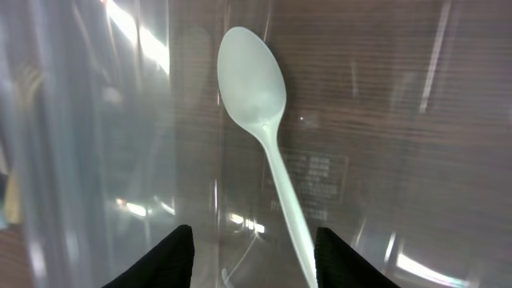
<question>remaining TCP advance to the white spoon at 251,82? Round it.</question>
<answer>7 cm</answer>
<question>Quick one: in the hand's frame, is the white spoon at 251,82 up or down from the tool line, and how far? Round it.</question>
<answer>4 cm up</answer>
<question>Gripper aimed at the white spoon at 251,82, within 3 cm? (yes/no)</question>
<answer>no</answer>
